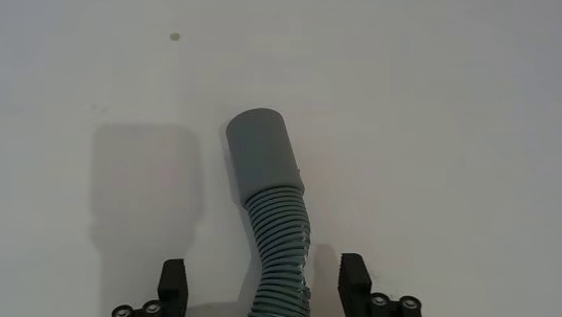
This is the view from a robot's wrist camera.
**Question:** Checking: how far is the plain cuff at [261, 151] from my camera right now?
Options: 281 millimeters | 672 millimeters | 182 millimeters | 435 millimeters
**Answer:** 182 millimeters

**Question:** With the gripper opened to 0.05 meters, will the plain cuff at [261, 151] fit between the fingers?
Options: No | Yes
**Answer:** Yes

